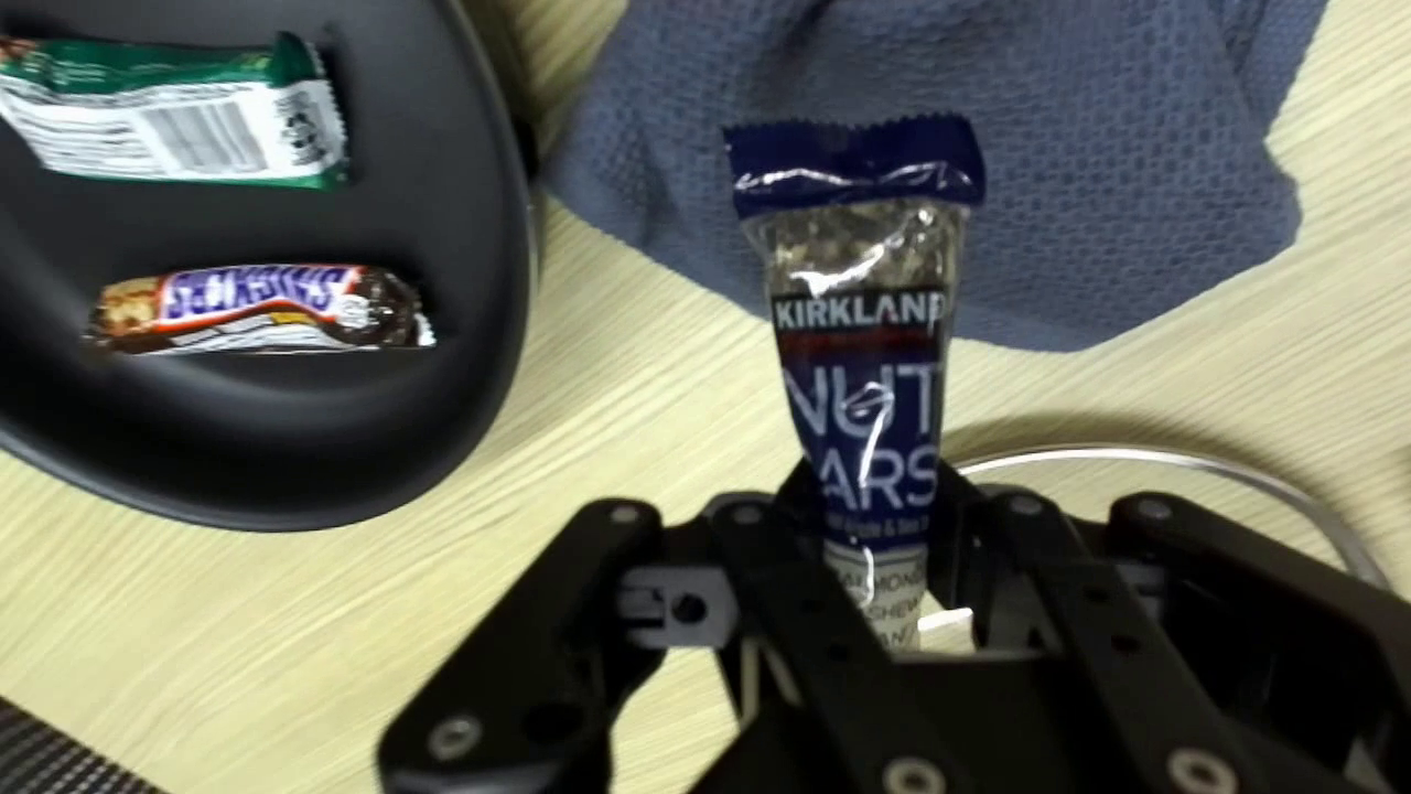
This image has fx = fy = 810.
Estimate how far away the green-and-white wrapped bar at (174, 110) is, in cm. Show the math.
True size ~ 4.4 cm
Endpoints: (174, 45), (174, 181)
Size in the image = 181 - 45 = 136 px
Distance from the camera = focal length * true size / size in the image = 810 * 4.4 / 136 = 26.2 cm
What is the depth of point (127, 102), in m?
0.26
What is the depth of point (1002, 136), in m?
0.23
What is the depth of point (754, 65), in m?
0.21
